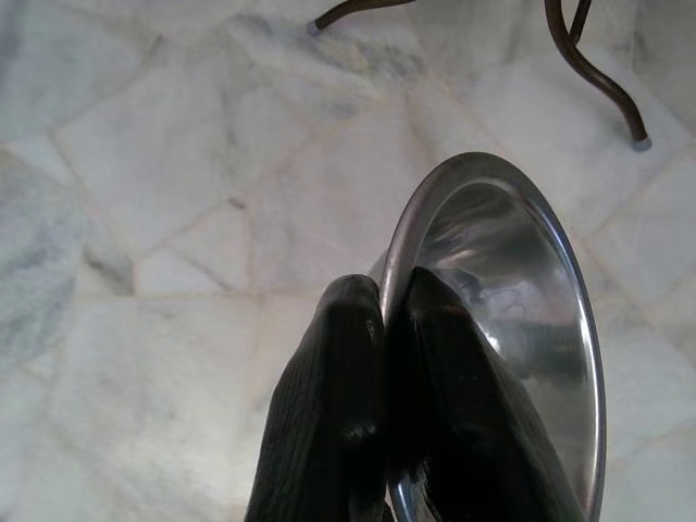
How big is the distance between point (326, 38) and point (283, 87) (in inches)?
5.38

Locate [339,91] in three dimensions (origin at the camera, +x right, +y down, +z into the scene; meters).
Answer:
(-0.021, -0.324, 0.843)

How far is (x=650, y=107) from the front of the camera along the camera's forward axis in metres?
0.84

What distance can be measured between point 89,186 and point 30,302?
22.9 centimetres

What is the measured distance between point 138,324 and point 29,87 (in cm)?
53.5

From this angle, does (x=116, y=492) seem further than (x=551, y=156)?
No

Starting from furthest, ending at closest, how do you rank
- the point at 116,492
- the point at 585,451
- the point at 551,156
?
the point at 551,156
the point at 116,492
the point at 585,451

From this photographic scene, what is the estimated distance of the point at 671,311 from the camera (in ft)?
2.39

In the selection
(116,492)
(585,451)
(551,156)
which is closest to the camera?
(585,451)

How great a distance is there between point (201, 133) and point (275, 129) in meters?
0.14

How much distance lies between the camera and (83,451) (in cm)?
68.6

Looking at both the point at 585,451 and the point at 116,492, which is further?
the point at 116,492

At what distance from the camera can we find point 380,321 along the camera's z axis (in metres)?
0.07

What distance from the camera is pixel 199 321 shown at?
73.1 centimetres

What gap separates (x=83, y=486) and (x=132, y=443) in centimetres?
9.3

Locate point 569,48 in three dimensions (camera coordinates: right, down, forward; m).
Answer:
(0.346, -0.336, 0.691)

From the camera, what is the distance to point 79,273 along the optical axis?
766 mm

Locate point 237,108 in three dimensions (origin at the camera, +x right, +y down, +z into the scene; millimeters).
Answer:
(-216, -292, 841)

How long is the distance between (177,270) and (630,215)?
31.82 inches

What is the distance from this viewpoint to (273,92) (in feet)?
2.77

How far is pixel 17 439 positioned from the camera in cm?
69.1

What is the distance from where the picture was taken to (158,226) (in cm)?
78.7
